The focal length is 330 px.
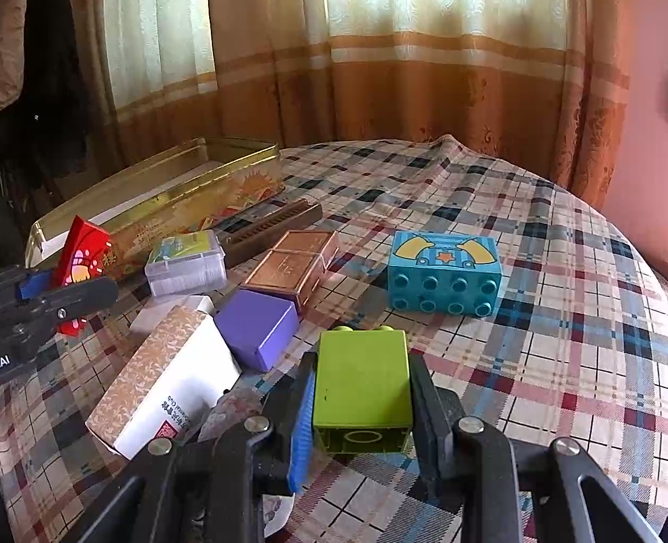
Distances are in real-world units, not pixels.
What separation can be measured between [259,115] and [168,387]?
2.656 feet

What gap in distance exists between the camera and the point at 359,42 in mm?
595

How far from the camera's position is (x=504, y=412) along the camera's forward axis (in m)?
0.12

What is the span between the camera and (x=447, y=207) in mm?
286

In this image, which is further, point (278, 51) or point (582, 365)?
point (278, 51)

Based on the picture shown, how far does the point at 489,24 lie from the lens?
1.447 ft

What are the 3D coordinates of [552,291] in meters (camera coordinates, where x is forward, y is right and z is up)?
(0.174, 0.138, -0.012)

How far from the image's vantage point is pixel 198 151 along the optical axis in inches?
17.14

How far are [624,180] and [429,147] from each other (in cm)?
54.7

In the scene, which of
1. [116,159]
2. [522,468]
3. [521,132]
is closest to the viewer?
[522,468]

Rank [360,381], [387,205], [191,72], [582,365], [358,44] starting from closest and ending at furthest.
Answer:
[360,381], [582,365], [387,205], [358,44], [191,72]

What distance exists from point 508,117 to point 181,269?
0.67 m

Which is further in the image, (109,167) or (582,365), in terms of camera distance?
(109,167)

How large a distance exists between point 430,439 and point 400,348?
1.64 inches

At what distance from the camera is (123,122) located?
114.2cm

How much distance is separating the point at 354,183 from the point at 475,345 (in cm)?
24.7

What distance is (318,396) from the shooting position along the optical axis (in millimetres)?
97

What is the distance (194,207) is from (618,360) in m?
0.33

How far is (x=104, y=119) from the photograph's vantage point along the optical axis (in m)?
1.19

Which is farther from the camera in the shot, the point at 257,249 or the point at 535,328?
the point at 257,249

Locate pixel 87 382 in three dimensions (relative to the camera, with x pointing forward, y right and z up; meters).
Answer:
(0.158, -0.161, -0.069)

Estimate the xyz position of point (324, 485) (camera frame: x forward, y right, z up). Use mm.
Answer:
(109, -5, -84)

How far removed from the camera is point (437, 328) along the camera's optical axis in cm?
17.2
